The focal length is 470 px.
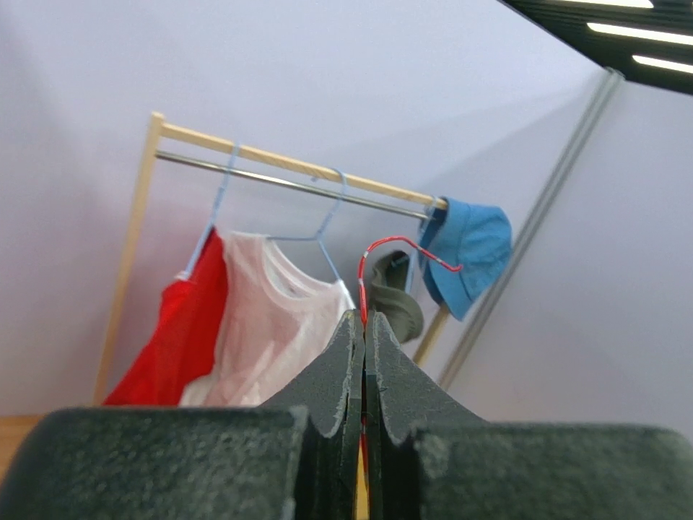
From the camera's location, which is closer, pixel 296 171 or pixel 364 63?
pixel 296 171

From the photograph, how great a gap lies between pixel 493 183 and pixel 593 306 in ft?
1.13

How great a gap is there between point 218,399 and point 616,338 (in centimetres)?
77.6

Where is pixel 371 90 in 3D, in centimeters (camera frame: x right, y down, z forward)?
(4.4, -29.4, 81.4)

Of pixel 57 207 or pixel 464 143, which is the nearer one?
pixel 57 207

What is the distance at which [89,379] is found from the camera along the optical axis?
0.86 meters

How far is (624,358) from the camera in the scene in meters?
0.90

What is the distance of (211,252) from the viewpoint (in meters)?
0.71

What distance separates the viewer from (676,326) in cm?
82.8

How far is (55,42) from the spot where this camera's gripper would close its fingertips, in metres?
0.65

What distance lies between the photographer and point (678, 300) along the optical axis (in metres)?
0.83

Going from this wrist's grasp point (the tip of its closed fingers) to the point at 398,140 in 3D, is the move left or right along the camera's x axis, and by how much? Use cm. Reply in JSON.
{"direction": "right", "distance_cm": 9.2}

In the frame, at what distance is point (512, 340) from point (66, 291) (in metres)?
0.95

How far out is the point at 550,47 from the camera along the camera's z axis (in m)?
0.93

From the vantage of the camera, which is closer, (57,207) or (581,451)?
(581,451)

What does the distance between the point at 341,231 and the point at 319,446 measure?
0.90m

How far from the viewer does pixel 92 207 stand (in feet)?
2.35

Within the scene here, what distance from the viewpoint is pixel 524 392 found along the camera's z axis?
108.9cm

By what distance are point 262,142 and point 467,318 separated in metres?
0.73

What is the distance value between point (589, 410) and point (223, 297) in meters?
0.77

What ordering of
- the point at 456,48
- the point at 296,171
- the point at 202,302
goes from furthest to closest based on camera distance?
the point at 456,48, the point at 202,302, the point at 296,171

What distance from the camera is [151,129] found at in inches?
21.80

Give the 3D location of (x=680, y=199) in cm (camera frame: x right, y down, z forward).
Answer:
(63.1, -11.4, 85.1)

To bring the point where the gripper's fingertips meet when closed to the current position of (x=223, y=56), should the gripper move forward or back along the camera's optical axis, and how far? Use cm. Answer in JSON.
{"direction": "forward", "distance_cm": 54.1}

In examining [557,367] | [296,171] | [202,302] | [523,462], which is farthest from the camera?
[557,367]

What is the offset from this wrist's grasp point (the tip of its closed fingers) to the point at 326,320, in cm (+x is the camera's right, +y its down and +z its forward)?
(-3.4, 6.5, 51.9)

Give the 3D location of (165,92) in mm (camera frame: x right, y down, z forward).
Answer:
(-258, -240, 682)
